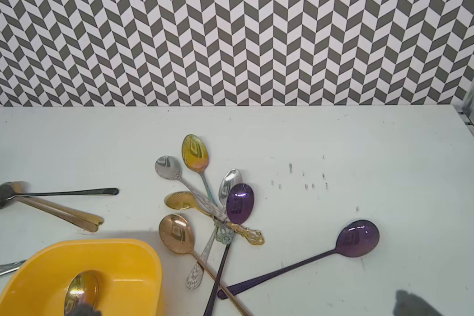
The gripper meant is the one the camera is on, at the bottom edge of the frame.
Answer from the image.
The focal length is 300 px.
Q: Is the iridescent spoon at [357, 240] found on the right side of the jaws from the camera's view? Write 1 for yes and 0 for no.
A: 1
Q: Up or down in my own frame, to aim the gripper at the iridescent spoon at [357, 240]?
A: Down.
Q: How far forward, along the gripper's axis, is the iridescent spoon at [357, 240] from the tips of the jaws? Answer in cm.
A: 22.5 cm.
